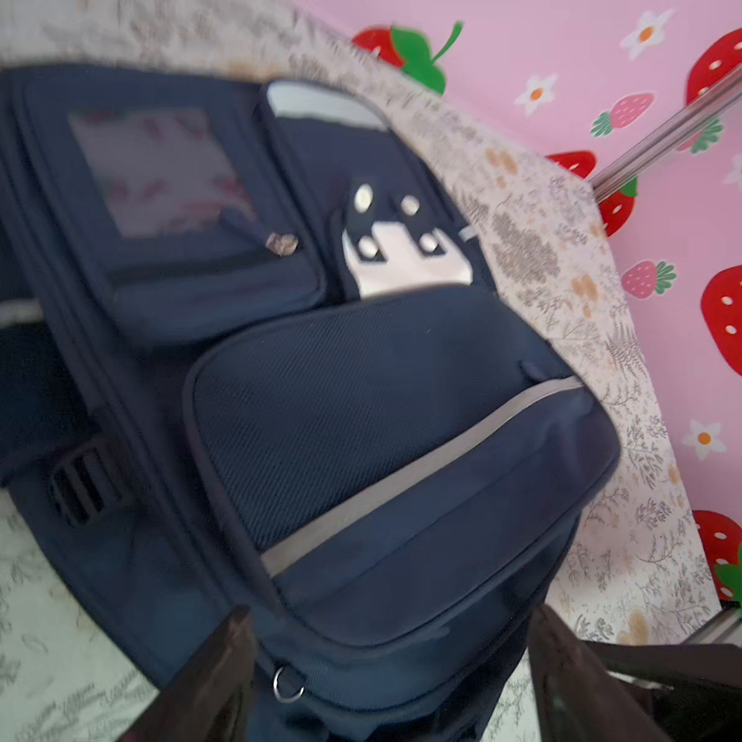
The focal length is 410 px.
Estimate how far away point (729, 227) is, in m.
0.666
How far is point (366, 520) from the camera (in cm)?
18.5
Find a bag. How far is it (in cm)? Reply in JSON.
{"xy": [269, 415], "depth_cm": 19.2}
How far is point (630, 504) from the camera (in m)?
0.547
